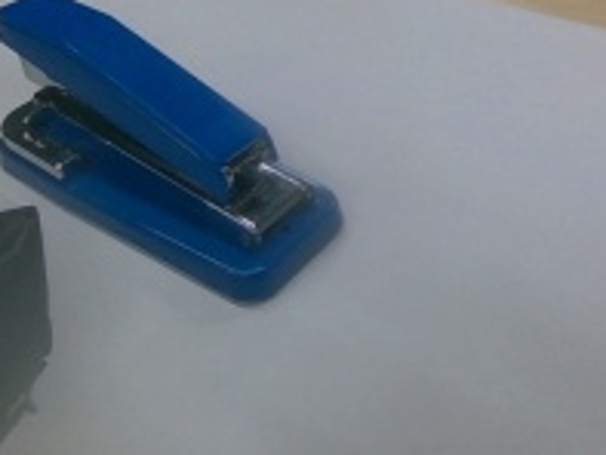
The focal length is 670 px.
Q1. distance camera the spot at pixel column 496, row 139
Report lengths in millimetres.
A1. Around 249 millimetres.

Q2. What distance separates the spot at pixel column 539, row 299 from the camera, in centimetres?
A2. Around 19.2 centimetres.

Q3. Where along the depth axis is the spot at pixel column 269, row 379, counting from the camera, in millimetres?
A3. Around 178 millimetres.

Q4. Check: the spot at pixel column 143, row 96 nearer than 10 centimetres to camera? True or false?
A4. False.

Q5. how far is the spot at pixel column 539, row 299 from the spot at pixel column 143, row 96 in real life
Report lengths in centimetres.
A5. Around 13.1 centimetres.

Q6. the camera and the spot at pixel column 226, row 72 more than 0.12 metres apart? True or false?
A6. True.

